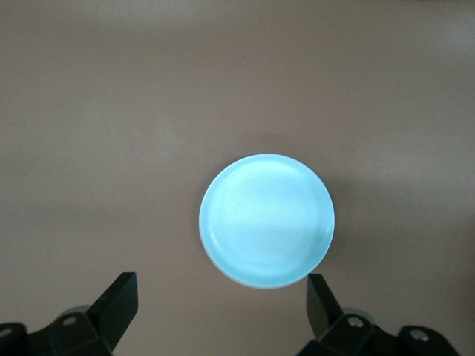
(1) gripper axis vs the light blue plate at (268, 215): inside 3 centimetres? Reply YES or NO.
Solution: NO.
(2) How far forward of the tool tip is the light blue plate, along the tool axis? Answer in cm.
Solution: It's 24.8 centimetres.
